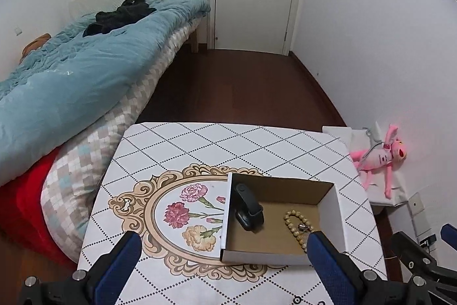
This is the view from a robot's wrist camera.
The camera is 30.5 centimetres above the work surface.
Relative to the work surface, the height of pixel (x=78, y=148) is 2.9 centimetres.
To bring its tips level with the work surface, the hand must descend 18.0 centimetres.
